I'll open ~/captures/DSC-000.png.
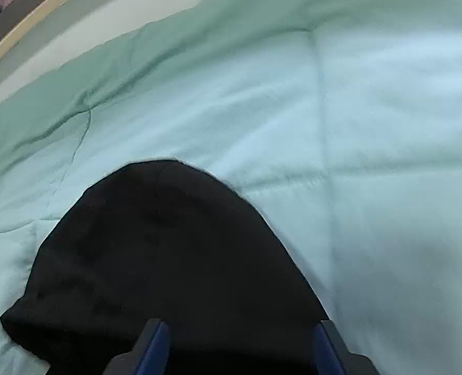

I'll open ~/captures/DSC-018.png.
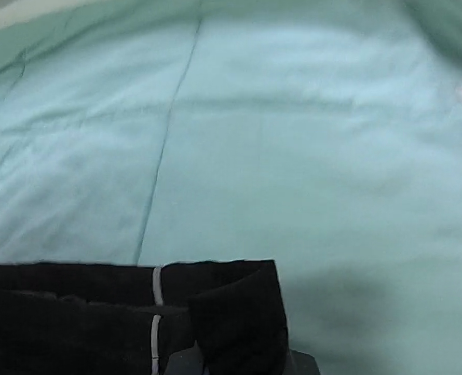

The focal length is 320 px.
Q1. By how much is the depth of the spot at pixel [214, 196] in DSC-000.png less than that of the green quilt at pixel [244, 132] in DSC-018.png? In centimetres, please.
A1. 8 centimetres

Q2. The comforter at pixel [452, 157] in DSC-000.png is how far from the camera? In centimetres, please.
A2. Approximately 20 centimetres

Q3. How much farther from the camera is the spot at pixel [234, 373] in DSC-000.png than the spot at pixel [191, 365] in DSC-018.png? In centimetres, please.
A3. 8 centimetres

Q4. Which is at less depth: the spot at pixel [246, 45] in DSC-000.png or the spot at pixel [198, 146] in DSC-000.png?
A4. The spot at pixel [198, 146] in DSC-000.png

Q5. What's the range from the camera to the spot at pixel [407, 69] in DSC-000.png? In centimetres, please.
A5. Approximately 26 centimetres

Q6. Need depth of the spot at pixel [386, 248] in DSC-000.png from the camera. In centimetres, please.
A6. Approximately 19 centimetres

